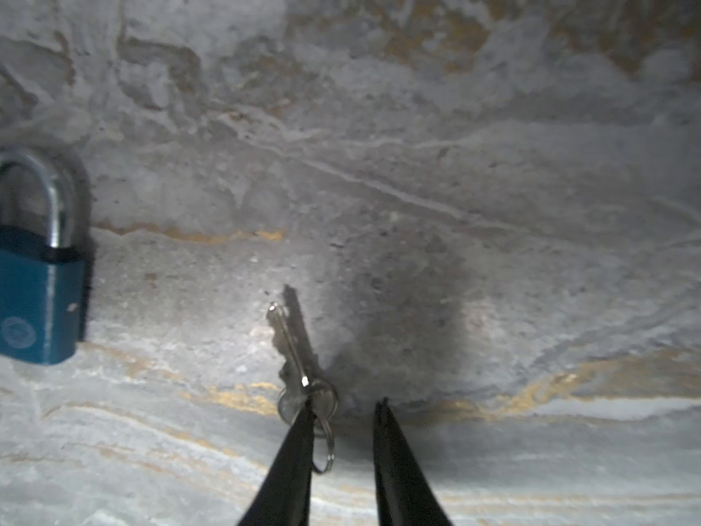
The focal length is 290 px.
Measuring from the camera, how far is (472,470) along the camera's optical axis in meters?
0.098

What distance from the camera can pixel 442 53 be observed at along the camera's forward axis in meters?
0.073

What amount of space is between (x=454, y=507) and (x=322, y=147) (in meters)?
0.118

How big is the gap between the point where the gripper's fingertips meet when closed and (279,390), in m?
0.023

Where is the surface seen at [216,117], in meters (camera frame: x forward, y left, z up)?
(0.082, 0.039, 0.039)

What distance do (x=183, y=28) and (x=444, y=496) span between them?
0.157 meters

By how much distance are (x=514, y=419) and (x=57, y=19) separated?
175 millimetres

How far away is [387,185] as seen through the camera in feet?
0.267

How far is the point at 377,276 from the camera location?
3.44 inches

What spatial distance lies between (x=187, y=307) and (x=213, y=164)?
0.147 feet

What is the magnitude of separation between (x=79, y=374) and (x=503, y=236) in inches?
6.04

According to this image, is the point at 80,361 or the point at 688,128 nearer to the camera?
the point at 688,128

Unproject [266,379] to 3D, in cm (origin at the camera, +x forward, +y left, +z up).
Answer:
(10.0, 2.9, -3.7)

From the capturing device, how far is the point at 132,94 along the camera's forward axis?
0.084 m

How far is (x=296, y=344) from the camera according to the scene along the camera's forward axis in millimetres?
96

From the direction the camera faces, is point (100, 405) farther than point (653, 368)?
Yes

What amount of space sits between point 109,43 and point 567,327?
151 millimetres

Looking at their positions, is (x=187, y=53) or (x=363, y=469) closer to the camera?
(x=187, y=53)

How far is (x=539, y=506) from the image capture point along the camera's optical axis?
9.8 cm

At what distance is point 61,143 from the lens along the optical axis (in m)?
0.090

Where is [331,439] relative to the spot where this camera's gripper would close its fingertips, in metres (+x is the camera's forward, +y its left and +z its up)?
(0.006, 0.003, -0.008)

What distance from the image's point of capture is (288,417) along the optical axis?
0.102 metres

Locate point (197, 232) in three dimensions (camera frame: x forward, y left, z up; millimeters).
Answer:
(91, 48, 9)

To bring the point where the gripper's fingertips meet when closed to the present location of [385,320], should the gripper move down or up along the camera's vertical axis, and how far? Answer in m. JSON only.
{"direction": "up", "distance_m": 0.032}

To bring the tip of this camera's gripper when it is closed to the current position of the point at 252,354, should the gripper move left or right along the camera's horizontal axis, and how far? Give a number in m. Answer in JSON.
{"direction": "left", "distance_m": 0.030}
